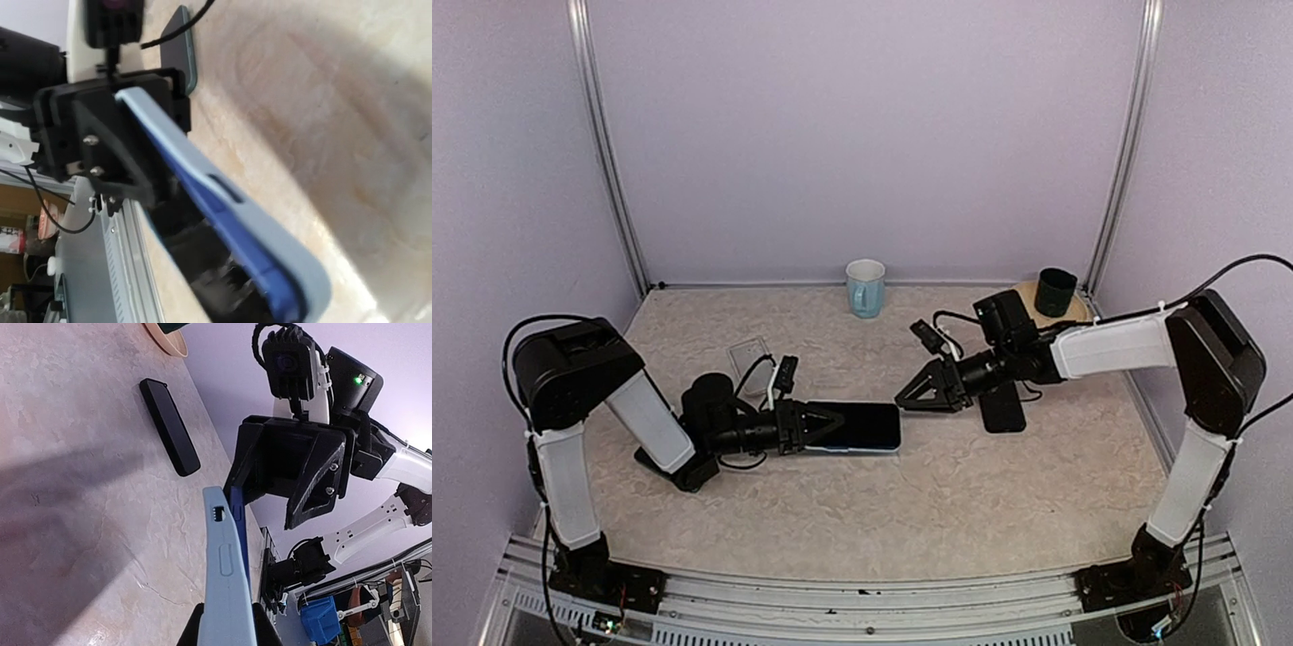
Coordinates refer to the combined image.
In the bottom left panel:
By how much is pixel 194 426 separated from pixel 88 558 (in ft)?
1.242

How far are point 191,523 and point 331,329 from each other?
65.4cm

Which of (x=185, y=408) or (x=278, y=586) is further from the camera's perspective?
(x=278, y=586)

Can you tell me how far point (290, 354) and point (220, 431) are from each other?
574 mm

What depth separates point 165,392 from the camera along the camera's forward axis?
0.386 metres

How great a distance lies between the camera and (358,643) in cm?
293.1

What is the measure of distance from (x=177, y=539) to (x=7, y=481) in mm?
192

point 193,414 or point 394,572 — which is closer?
point 193,414

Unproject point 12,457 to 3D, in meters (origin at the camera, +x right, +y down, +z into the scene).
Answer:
(-0.127, -0.017, 0.126)

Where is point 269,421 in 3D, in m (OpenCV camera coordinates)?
(0.045, -0.053, 0.211)

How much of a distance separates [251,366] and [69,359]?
0.559 metres

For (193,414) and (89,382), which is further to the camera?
(193,414)

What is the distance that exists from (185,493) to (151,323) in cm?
34.4

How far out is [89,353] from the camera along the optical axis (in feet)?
0.790

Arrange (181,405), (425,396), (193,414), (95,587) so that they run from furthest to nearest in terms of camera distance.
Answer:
1. (425,396)
2. (193,414)
3. (181,405)
4. (95,587)

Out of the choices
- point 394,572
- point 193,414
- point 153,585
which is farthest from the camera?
point 394,572

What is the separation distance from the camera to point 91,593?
0.488 feet

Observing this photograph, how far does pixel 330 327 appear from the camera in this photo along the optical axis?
588 mm

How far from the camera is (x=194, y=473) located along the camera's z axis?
1.325 feet

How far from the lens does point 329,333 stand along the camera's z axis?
0.594 metres

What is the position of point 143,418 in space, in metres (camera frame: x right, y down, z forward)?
(-0.092, -0.083, 0.313)

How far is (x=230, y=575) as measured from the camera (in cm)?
7.1

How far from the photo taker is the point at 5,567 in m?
0.100
